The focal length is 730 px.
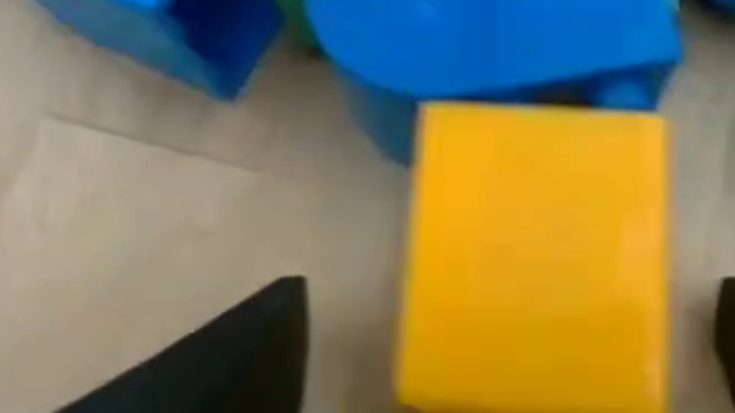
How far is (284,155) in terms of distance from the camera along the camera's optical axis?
0.127 metres

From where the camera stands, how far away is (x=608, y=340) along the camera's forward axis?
7.7 cm

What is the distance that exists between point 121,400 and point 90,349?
0.187 feet

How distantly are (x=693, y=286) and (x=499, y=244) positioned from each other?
45mm

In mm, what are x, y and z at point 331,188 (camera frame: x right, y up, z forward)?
(-6, 3, 124)

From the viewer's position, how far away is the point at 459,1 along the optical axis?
95mm

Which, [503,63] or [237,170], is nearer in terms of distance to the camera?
[503,63]

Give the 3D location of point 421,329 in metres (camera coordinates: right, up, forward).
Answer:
(0.006, -0.014, 0.082)

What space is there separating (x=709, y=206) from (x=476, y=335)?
0.179ft

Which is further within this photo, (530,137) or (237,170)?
(237,170)

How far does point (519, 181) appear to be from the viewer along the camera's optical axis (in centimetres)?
8.4

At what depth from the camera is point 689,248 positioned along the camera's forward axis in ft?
0.359

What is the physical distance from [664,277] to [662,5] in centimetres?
3.6

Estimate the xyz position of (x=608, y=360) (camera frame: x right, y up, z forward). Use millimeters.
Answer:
(26, -17, 77)

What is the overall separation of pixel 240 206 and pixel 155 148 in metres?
0.020

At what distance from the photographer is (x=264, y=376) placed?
0.286ft

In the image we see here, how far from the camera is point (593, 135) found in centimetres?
8.4

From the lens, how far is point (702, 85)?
0.116 meters

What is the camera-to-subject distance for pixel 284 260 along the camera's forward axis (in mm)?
122

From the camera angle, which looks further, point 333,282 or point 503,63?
point 333,282
